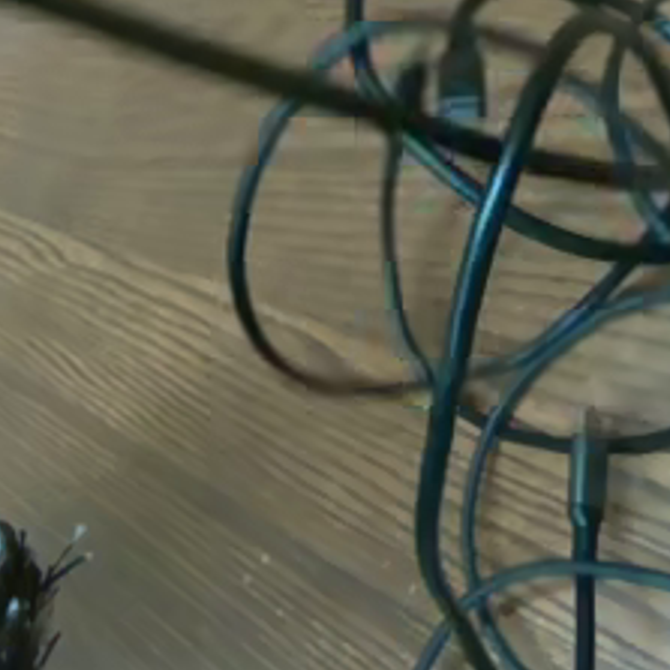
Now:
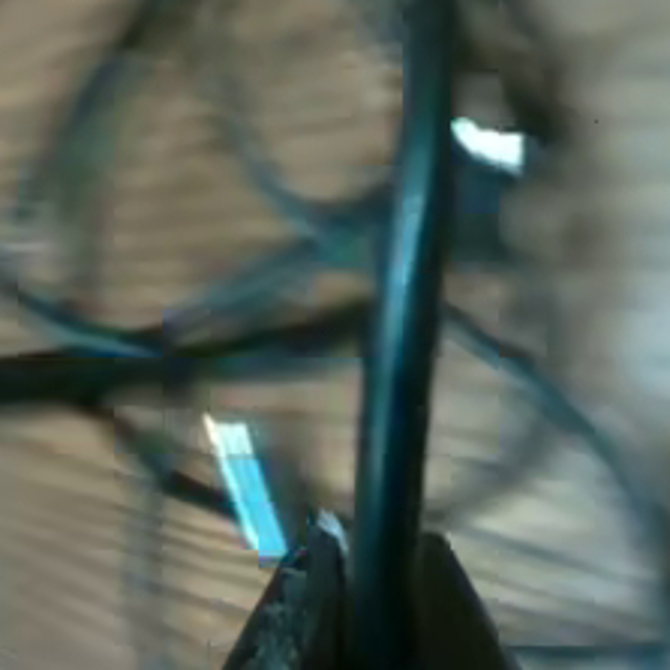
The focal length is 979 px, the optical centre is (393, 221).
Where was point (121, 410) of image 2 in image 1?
[462, 383]
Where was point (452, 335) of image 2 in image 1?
out of view
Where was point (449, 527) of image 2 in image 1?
out of view
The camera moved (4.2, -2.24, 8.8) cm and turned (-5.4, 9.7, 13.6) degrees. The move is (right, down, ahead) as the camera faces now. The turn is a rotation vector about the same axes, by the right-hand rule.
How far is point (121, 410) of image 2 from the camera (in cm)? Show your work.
In image 1: (462, 383)
Lens distortion: small
With the camera's turn undone = (462, 383) rotated by (5.4, -9.7, -13.6) degrees = (322, 289)
Parallax in x = 322 - 121 = 201 px
Pixels from centre = 322 - 393 = -71 px
Depth = (focal length * move right - pixels from centre * move ahead) / parallax = (979 * 4.2 - (-71) * 8.8) / 201 = (4111.8 - (-624.8)) / 201 = 4736.6 / 201 = 23.6 cm
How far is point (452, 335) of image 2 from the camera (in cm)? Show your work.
In image 1: out of view, so can't triangulate
Estimated depth ~ 18.8 cm
